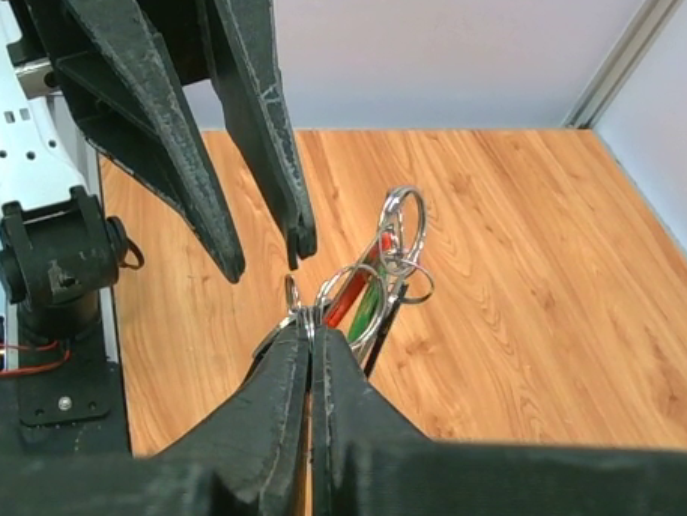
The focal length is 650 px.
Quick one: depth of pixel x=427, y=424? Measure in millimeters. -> I'd estimate 594 mm.
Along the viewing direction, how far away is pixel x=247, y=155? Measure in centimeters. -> Roughly 17.1 cm from the viewpoint.
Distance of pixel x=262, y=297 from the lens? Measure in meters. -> Pixel x=262, y=297 sits about 0.634 m away.
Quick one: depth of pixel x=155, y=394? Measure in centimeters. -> Roughly 54.1 cm from the viewpoint.
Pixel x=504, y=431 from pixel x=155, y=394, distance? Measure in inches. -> Estimated: 12.7 in.
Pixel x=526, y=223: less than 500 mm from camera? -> No.
